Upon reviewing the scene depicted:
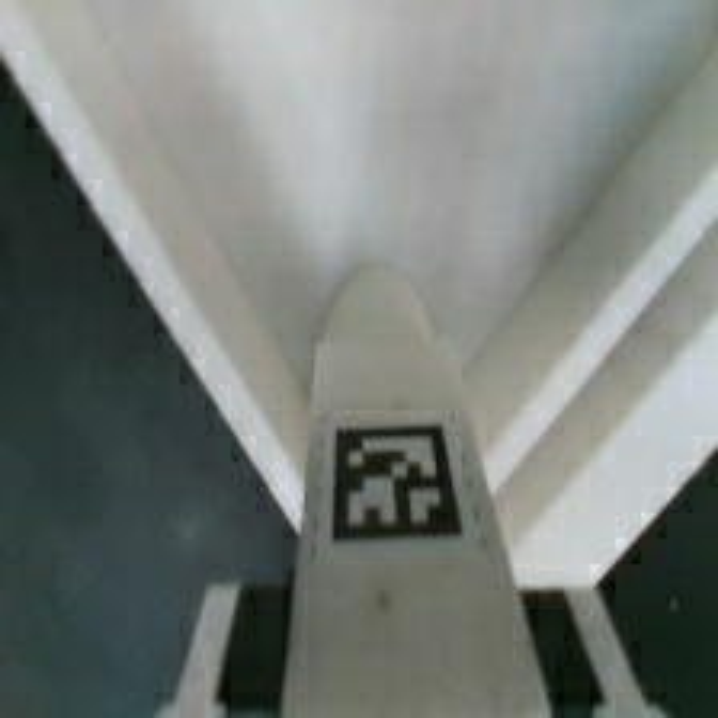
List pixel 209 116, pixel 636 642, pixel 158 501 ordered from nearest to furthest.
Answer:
pixel 209 116
pixel 158 501
pixel 636 642

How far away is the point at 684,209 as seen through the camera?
0.396 ft

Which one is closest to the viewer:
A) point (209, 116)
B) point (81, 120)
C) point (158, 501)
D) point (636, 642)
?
point (81, 120)

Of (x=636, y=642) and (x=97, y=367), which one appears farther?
(x=636, y=642)

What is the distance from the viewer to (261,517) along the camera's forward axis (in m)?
0.16

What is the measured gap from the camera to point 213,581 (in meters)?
0.16

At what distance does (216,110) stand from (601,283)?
0.10 meters

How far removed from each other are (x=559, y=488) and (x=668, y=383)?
0.03 meters

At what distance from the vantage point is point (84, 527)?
0.508 ft

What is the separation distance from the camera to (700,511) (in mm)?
169

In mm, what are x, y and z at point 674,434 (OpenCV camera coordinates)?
(77, 11, 126)

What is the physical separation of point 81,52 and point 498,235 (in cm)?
10.4

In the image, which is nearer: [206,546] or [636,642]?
[206,546]

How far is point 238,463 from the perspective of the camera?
153 mm

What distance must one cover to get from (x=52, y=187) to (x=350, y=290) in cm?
7.8

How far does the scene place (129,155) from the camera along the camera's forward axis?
0.368 ft

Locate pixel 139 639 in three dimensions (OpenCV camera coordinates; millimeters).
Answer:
(-73, 52, 165)

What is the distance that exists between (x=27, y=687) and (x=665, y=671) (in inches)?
8.69

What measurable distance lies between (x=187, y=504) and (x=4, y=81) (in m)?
0.08

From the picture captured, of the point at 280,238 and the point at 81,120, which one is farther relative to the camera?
the point at 280,238

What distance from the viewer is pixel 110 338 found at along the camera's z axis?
14.2 centimetres

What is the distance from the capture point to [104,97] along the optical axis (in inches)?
4.39

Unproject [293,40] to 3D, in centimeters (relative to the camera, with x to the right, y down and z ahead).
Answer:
(-1.7, -4.3, 12.5)
